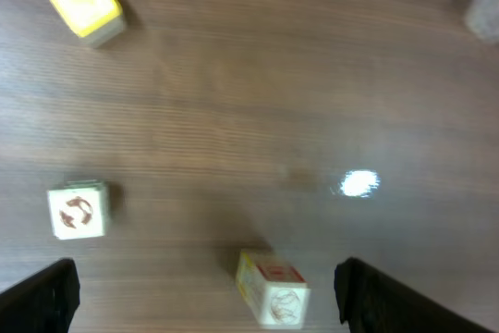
**How far away is the pale wooden cube @ 79,200 from the hand's fingertips? Round it.**
5 in.

